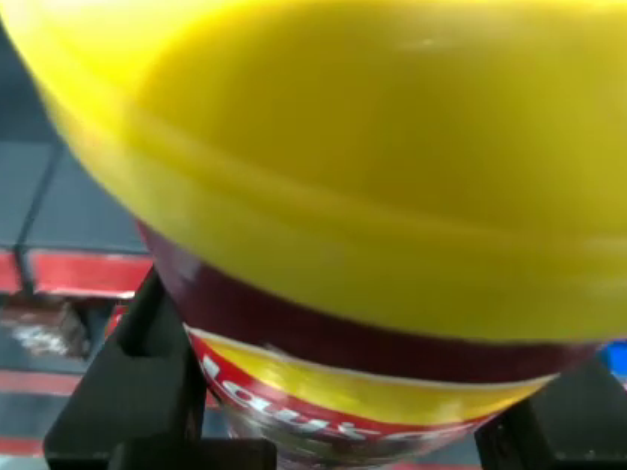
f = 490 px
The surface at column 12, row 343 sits 82.1 centimeters from the camera.
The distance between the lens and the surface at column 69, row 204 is 47.5 centimeters.
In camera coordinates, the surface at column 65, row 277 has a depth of 44.5 centimeters.
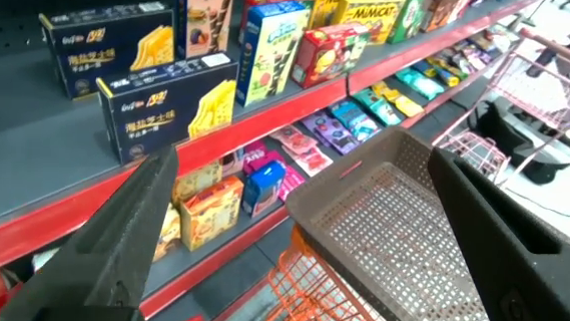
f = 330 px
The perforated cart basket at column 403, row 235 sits 61.3 centimeters from the camera.
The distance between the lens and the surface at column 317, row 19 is 73.8 centimeters.
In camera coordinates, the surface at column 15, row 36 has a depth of 50.5 centimeters.
